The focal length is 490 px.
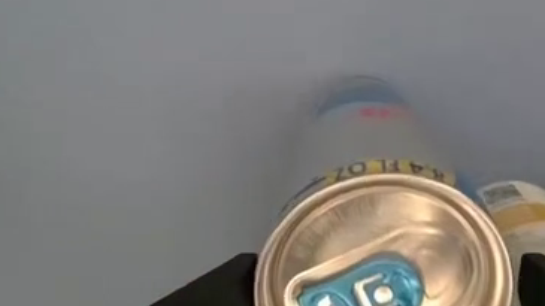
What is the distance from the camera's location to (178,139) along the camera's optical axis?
0.791ft

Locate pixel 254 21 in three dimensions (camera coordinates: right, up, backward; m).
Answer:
(-0.006, 0.056, -0.214)

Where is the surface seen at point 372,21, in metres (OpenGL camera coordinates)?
(0.043, 0.056, -0.206)

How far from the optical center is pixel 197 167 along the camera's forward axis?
0.804 ft

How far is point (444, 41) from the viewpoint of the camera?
7.99 inches

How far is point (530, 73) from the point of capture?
0.20 meters

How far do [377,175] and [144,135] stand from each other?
171mm

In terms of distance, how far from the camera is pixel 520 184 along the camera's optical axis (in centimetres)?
19.3

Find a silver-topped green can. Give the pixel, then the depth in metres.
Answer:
(384, 290), 0.092 metres

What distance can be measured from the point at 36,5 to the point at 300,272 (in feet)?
0.62

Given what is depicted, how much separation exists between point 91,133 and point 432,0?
0.17 m

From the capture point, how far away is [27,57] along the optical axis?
23.7 cm

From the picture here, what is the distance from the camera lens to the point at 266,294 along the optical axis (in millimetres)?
97

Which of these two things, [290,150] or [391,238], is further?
[290,150]

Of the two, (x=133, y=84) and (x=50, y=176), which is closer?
(x=133, y=84)

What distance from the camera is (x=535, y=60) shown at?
0.20m

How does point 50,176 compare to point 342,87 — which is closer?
point 342,87

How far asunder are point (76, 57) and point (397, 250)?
18.8 cm
